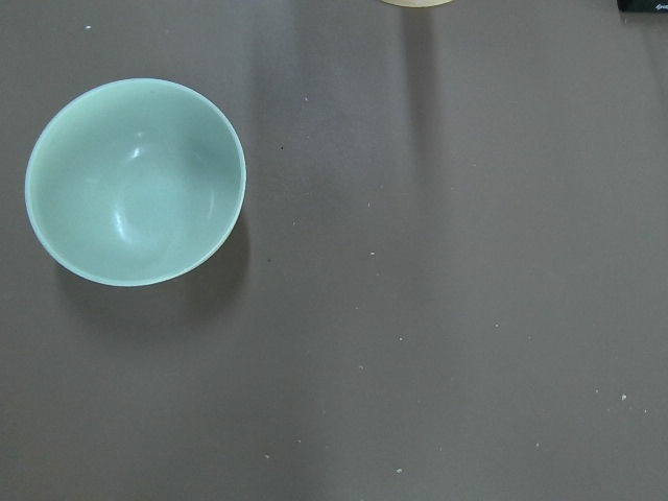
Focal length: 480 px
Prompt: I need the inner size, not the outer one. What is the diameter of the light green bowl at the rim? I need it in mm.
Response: 128 mm

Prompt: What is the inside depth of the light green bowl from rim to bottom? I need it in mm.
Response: 53 mm

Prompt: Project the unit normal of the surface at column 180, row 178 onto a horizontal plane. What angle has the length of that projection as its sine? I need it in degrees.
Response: 9 deg

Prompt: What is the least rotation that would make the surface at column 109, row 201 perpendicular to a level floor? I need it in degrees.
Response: 60 deg

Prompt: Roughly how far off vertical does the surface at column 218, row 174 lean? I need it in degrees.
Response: 33 deg

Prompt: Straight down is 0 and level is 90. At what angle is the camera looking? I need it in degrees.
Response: 12 deg

